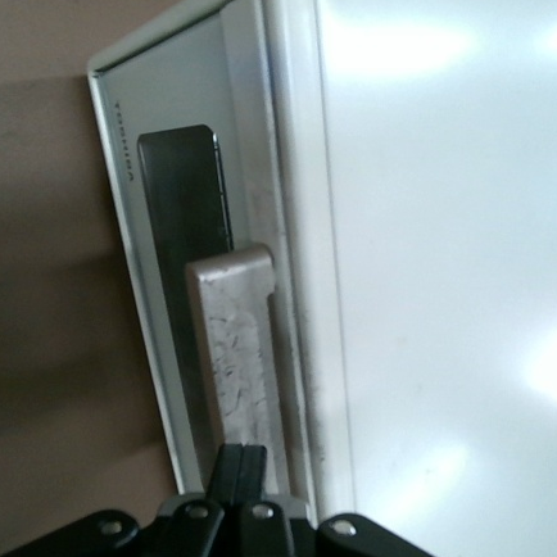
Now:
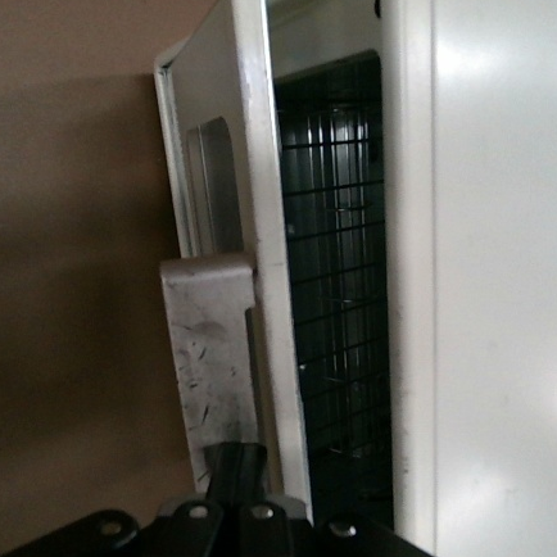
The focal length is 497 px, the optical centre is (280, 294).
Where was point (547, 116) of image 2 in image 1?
[445, 124]
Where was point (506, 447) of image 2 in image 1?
[423, 430]
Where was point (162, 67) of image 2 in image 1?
[96, 70]
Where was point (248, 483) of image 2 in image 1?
on the gripper
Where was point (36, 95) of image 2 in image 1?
out of view
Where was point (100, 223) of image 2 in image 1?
[44, 225]
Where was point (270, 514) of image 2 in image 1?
on the gripper
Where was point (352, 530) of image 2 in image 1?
on the gripper
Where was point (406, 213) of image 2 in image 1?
[304, 225]
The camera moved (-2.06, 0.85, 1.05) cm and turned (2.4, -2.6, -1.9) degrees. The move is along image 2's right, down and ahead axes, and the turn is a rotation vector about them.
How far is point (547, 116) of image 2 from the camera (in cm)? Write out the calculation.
Match in image 1: (445, 124)
Lens distortion: small
With the camera's turn undone = (445, 124) rotated by (-2.4, 2.6, 1.9) degrees = (473, 150)
Shift in x = 473 - 547 = -74 px
Pixels from centre = 473 - 280 = 193 px
Depth = (focal length * move right - pixels from centre * move ahead) / shift = (497 * (-2.06) - 193 * 1.05) / (-74) = (-1023.82 - 202.65) / (-74) = -1226.47 / (-74) = 16.6 cm
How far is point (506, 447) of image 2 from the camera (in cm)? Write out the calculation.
Match in image 1: (423, 430)
Lens distortion: small
With the camera's turn undone = (423, 430) rotated by (-2.4, 2.6, 1.9) degrees = (445, 460)
Shift in x = 445 - 506 = -61 px
Pixels from centre = 445 - 280 = 165 px
Depth = (focal length * move right - pixels from centre * move ahead) / shift = (497 * (-2.06) - 165 * 1.05) / (-61) = (-1023.82 - 173.25) / (-61) = -1197.07 / (-61) = 19.6 cm
